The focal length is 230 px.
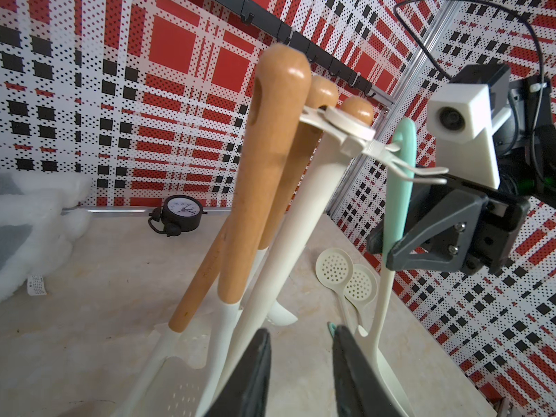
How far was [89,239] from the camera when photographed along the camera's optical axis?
47.9 cm

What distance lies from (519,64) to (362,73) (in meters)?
0.388

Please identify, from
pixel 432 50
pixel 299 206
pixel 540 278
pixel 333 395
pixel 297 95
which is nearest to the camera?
pixel 297 95

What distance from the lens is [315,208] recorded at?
12.5 centimetres

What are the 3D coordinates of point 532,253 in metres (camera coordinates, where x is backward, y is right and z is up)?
(-0.518, 0.629, -0.104)

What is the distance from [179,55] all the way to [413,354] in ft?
2.663

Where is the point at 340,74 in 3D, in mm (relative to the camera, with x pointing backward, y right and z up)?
(-594, 167, 328)

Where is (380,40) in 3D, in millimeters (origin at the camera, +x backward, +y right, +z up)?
(-623, 288, 438)

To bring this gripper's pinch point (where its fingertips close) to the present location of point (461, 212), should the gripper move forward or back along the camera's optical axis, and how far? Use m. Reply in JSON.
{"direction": "forward", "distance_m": 0.071}

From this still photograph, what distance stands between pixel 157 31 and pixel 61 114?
217 mm

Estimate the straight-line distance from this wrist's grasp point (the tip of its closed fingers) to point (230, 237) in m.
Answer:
0.056

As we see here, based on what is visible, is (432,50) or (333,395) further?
(432,50)

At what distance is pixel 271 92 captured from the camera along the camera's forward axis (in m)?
0.079

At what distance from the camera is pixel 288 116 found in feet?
0.274

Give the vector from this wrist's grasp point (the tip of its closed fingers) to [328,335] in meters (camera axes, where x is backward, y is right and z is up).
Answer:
(-0.414, 0.105, -0.211)

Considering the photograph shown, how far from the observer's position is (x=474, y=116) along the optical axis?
0.142 m

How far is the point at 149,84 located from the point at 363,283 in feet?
2.142

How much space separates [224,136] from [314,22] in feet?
1.063

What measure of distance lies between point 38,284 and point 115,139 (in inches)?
10.75

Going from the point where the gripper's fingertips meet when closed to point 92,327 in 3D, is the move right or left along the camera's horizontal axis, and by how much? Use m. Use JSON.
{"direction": "left", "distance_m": 0.278}

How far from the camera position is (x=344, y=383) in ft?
0.237

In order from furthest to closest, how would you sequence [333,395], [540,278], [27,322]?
[540,278] > [333,395] > [27,322]

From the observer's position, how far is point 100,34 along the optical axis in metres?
0.400

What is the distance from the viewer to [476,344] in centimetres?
60.8

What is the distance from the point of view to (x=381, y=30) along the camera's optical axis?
605mm

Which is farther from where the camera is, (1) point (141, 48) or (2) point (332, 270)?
(2) point (332, 270)

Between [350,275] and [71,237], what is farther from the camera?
[350,275]
